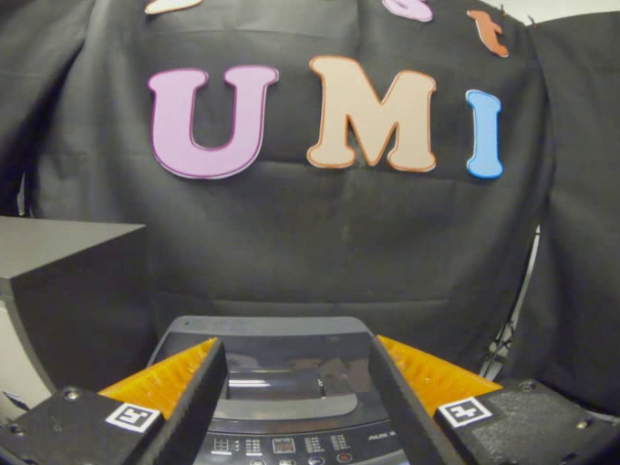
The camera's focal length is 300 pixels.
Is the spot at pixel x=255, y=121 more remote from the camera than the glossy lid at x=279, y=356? yes
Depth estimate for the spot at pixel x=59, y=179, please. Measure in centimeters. It's 54.3 centimeters away.
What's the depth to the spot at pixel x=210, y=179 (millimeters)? 613 millimeters from the camera.
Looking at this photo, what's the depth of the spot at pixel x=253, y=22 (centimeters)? That's 54.4 centimeters.
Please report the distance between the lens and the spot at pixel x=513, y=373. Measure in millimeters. Depth: 946 millimeters.
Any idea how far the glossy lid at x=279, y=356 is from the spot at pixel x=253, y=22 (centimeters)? I get 82.8 centimeters.
